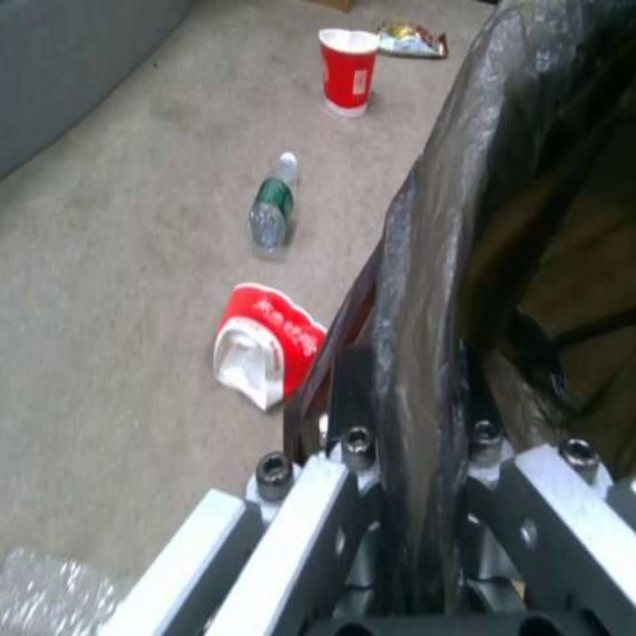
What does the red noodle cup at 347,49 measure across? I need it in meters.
0.106 meters
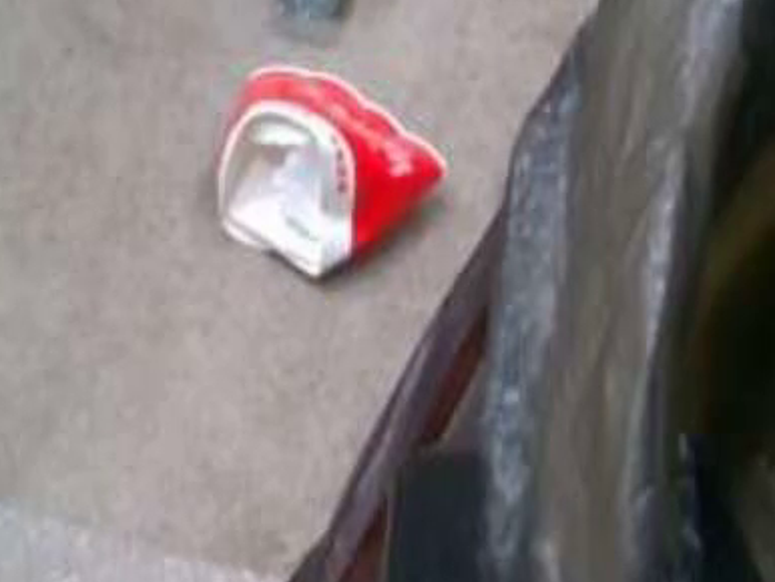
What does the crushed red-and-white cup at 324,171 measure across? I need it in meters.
0.121 meters
